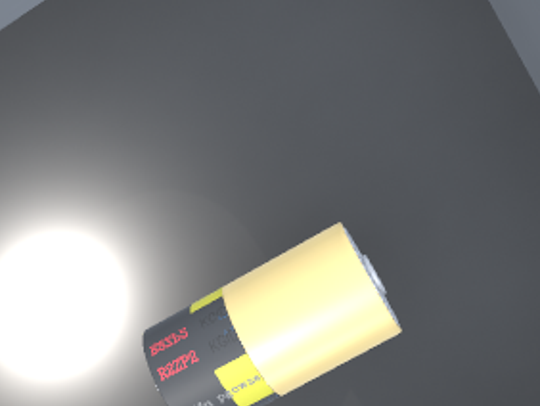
The camera sees the battery at (269, 332) at a depth of 23.0 cm.
The direct distance between the bin at (207, 161) and the battery at (269, 332) works out to 5.2 cm.
Seen from the camera, the bin at (207, 161) lies at a depth of 25.1 cm.
The scene depth at pixel (188, 67) is 24.5 cm.
Relative to the camera, pixel (177, 382) sits at a depth of 23.2 cm.
Pixel (332, 54) has a depth from the camera of 24.6 cm.
The distance of pixel (138, 37) from pixel (173, 146) is about 3.1 cm.
